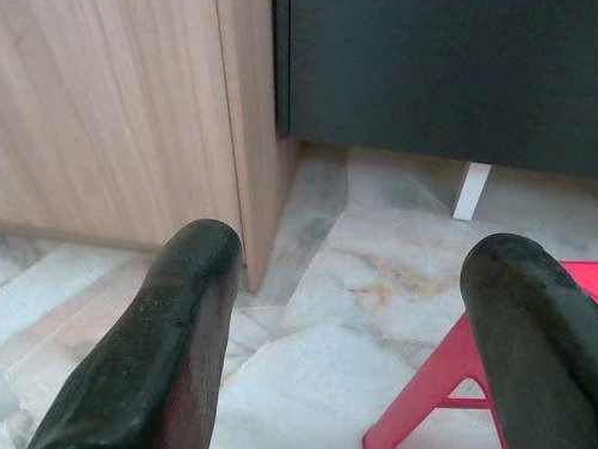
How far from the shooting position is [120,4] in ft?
1.753

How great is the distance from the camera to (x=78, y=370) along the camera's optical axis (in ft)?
0.205

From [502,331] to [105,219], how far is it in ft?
2.628

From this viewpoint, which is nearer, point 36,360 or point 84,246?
point 36,360

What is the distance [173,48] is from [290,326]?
47.6 centimetres

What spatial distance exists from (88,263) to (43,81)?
38.8cm

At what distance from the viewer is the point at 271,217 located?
89.1 centimetres

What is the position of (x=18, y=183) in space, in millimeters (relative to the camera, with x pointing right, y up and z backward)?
(-437, 64, -781)

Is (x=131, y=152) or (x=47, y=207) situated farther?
(x=47, y=207)

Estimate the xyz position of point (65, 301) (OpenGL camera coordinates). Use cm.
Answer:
(-40.4, -13.4, -85.8)

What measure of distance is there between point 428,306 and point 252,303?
31.3 centimetres

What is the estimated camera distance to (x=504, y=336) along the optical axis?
86 mm

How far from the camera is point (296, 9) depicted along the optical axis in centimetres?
66.9

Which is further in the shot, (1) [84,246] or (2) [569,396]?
(1) [84,246]

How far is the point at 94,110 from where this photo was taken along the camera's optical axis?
64.7 cm

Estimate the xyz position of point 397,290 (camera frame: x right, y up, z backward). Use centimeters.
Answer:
(18.0, -12.1, -88.4)

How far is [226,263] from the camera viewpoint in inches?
3.80

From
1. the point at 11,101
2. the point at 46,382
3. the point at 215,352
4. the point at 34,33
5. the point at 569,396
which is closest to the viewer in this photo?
the point at 569,396

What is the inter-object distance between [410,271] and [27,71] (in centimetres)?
68.1

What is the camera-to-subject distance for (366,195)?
105.8cm

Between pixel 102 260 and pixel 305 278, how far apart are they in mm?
377

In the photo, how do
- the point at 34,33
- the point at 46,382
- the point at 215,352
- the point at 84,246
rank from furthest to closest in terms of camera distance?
1. the point at 84,246
2. the point at 46,382
3. the point at 34,33
4. the point at 215,352

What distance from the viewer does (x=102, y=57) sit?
588 mm
